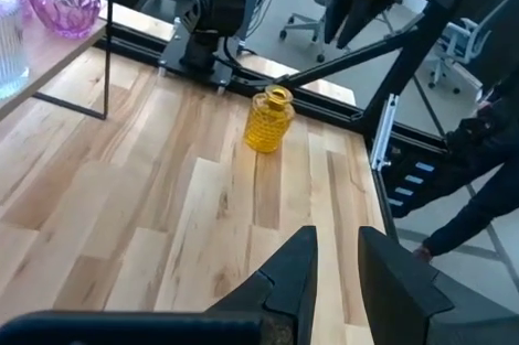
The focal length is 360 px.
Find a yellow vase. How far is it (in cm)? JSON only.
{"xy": [271, 115], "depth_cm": 56.1}
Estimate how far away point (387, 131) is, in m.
0.712
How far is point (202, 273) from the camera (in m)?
0.412
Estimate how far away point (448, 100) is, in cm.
365.2
